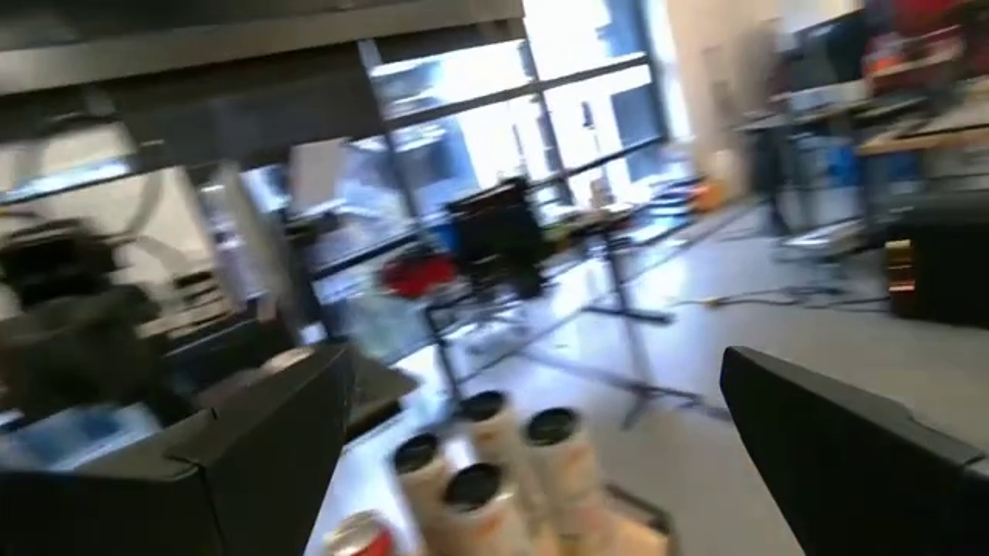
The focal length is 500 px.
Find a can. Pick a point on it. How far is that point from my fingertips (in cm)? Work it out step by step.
Where the fingertips would meet: pixel (552, 364), depth ≈ 10.9 cm
Can: pixel (486, 527), depth ≈ 37.3 cm
Forward = object depth - fingertip depth = 37.3 - 10.9 = 26.4 cm
Right of the fingertips ≈ -2.4 cm
Down from the fingertips ≈ 16.7 cm
Distance = √(forward² + right² + down²) = √(26.4² + (-2.4)² + 16.7²) = 31.3 cm
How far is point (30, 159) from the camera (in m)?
2.747
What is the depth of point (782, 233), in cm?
372.4
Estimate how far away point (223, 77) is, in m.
3.197
